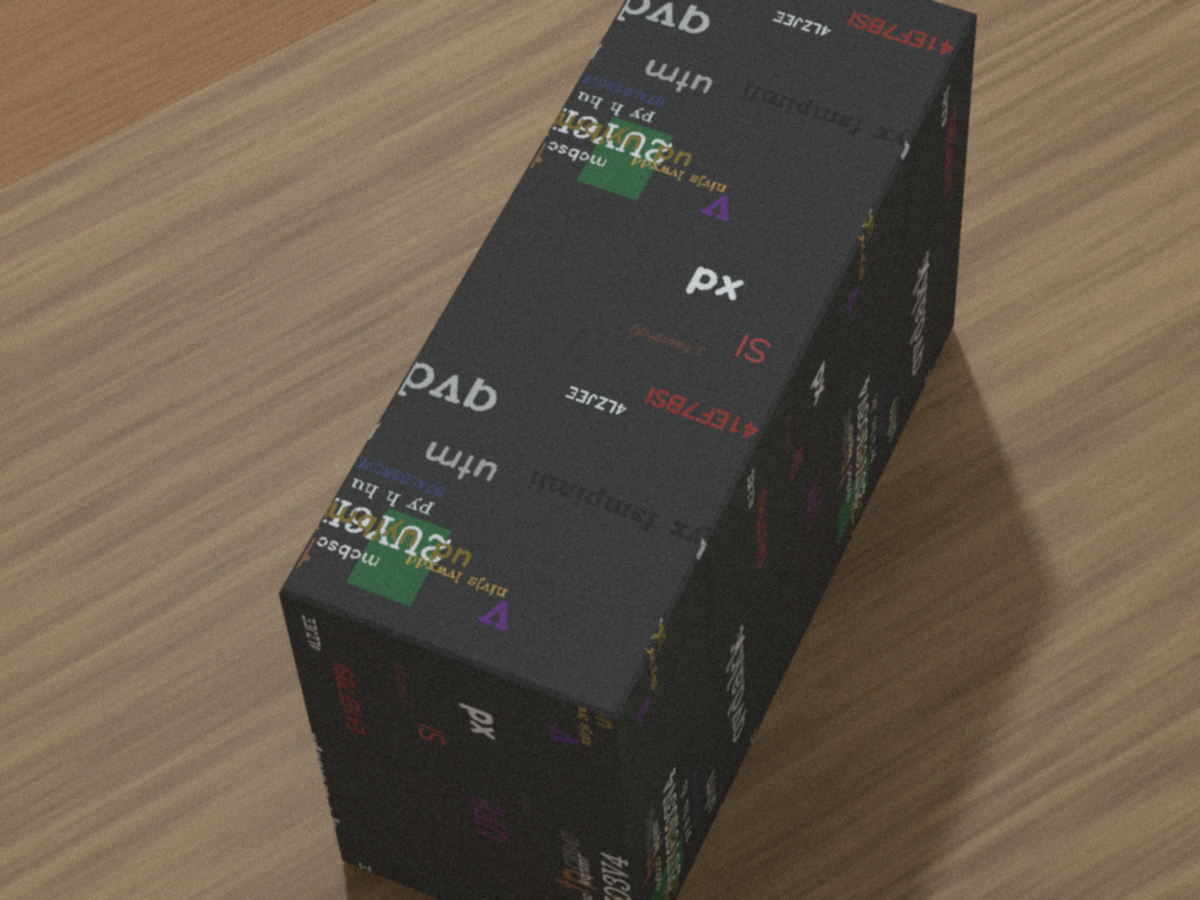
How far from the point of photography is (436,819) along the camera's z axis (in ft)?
1.944

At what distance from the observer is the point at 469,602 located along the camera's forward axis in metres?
0.543

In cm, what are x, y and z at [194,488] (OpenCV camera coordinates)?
(-8.2, 0.8, 67.5)

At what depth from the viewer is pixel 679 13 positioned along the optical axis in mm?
610

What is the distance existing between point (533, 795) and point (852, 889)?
8.2cm

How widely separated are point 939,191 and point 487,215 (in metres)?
0.119

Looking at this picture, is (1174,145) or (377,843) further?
(1174,145)

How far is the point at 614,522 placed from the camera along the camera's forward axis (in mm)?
550

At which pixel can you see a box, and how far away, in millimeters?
(636, 448), 558 millimeters

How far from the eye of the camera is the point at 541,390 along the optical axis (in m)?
0.565

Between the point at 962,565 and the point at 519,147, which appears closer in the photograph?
the point at 962,565

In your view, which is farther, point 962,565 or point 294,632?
point 962,565

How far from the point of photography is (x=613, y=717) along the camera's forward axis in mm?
531

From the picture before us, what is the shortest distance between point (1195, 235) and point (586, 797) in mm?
215

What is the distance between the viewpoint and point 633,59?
1.984ft

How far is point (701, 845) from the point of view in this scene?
24.59 inches

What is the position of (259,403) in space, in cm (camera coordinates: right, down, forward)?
(-7.0, -0.9, 68.6)

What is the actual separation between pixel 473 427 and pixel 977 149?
0.193m
